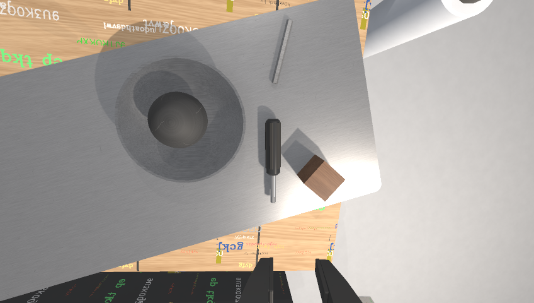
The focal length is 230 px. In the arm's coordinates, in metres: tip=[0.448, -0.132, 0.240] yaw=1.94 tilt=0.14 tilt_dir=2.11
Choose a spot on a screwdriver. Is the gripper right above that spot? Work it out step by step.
Screwdriver: pixel (273, 152)
Where the gripper would land: (257, 153)
Error right in the image ≈ 0.019 m
Error up in the image ≈ 0.005 m
Image right, in the arm's axes = (cos(yaw), sin(yaw)) = (cos(1.94), sin(1.94)) = (-0.361, 0.933)
Image up, in the arm's axes = (-sin(yaw), cos(yaw)) = (-0.933, -0.361)
Move = error right * image right + error up * image up = 0.019 * (-0.361, 0.933) + 0.005 * (-0.933, -0.361) = (-0.012, 0.016) m
Target = tip + move = (0.448, -0.132) + (-0.012, 0.016) = (0.436, -0.116) m
Distance to move = sqrt((-0.012)^2 + 0.016^2) = 0.02000 m
Lined up (within 0.02 m)? 0.02000 >= 0.02, so no
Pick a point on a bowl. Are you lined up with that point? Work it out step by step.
Bowl: pixel (196, 85)
Where the gripper would land: (257, 153)
Error right in the image ≈ -0.079 m
Error up in the image ≈ 0.094 m
Image right, in the arm's axes = (cos(yaw), sin(yaw)) = (cos(1.94), sin(1.94)) = (-0.361, 0.933)
Image up, in the arm's axes = (-sin(yaw), cos(yaw)) = (-0.933, -0.361)
Move = error right * image right + error up * image up = -0.079 * (-0.361, 0.933) + 0.094 * (-0.933, -0.361) = (-0.059, -0.108) m
Target = tip + move = (0.448, -0.132) + (-0.059, -0.108) = (0.389, -0.240) m
Distance to move = sqrt((-0.059)^2 + (-0.108)^2) = 0.123 m
Lined up (within 0.02 m)? 0.123 >= 0.02, so no
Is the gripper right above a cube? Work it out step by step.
Cube: pixel (320, 177)
Where the gripper would land: (257, 153)
Error right in the image ≈ 0.082 m
Error up in the image ≈ -0.026 m
Image right, in the arm's axes = (cos(yaw), sin(yaw)) = (cos(1.94), sin(1.94)) = (-0.361, 0.933)
Image up, in the arm's axes = (-sin(yaw), cos(yaw)) = (-0.933, -0.361)
Move = error right * image right + error up * image up = 0.082 * (-0.361, 0.933) + (-0.026) * (-0.933, -0.361) = (-0.005, 0.086) m
Target = tip + move = (0.448, -0.132) + (-0.005, 0.086) = (0.443, -0.046) m
Distance to move = sqrt((-0.005)^2 + 0.086^2) = 0.086 m
Lined up (within 0.02 m)? 0.086 >= 0.02, so no
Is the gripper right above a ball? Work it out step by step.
Ball: pixel (177, 119)
Where the gripper would land: (257, 153)
Error right in the image ≈ -0.090 m
Error up in the image ≈ 0.053 m
Image right, in the arm's axes = (cos(yaw), sin(yaw)) = (cos(1.94), sin(1.94)) = (-0.361, 0.933)
Image up, in the arm's axes = (-sin(yaw), cos(yaw)) = (-0.933, -0.361)
Move = error right * image right + error up * image up = -0.090 * (-0.361, 0.933) + 0.053 * (-0.933, -0.361) = (-0.017, -0.103) m
Target = tip + move = (0.448, -0.132) + (-0.017, -0.103) = (0.431, -0.235) m
Distance to move = sqrt((-0.017)^2 + (-0.103)^2) = 0.104 m
Lined up (within 0.02 m)? 0.104 >= 0.02, so no
